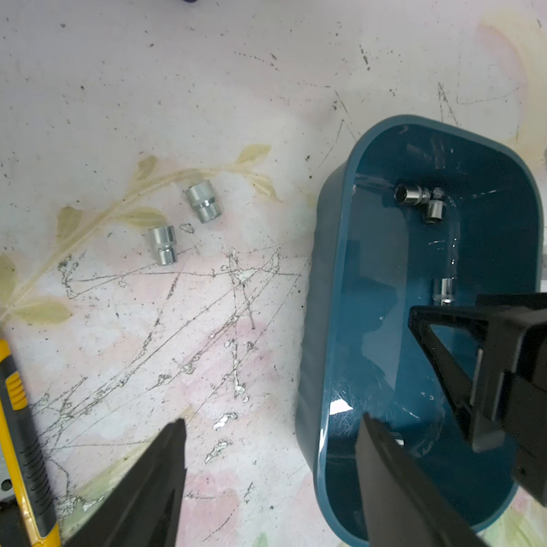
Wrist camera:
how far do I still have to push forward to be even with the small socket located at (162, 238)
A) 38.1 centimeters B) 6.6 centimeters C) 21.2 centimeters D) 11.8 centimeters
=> D
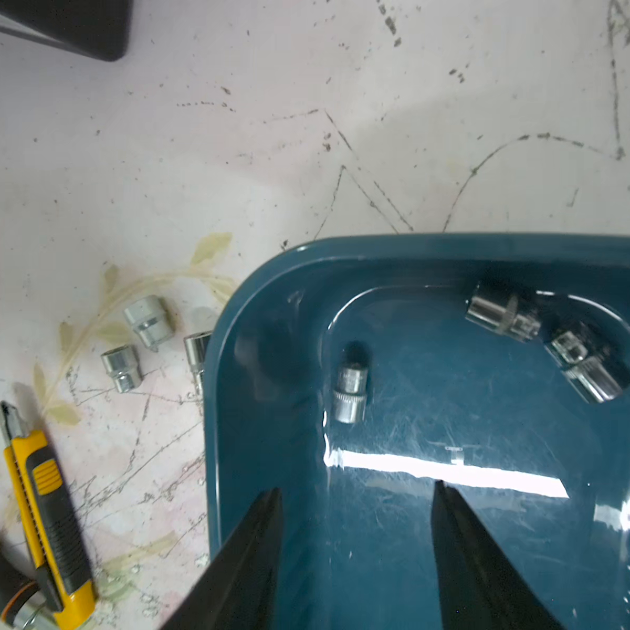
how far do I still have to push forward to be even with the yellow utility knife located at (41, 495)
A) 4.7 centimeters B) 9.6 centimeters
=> B
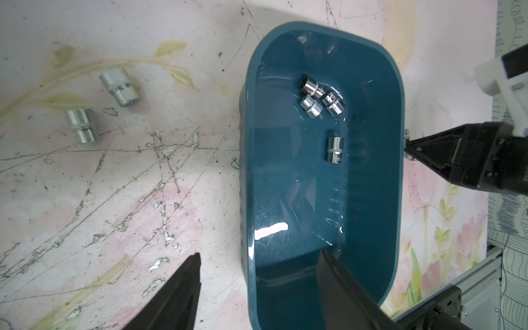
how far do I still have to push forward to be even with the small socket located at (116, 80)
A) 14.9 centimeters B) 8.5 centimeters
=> B
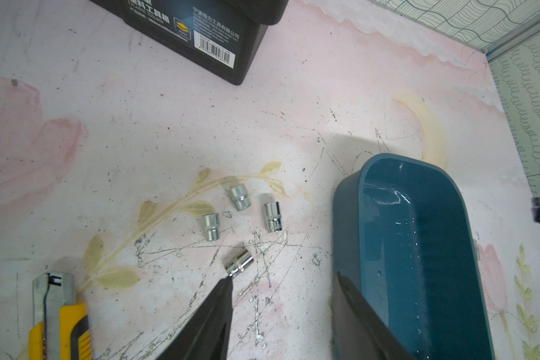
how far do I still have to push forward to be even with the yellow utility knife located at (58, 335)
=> 1.3 centimeters
